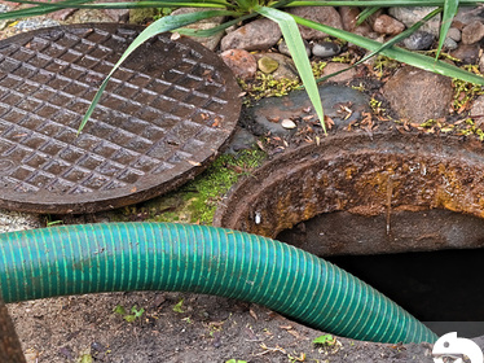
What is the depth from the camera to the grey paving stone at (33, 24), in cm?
396.7
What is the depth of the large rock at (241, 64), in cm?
355.1
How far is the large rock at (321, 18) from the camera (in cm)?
360.0
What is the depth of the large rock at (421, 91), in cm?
335.5
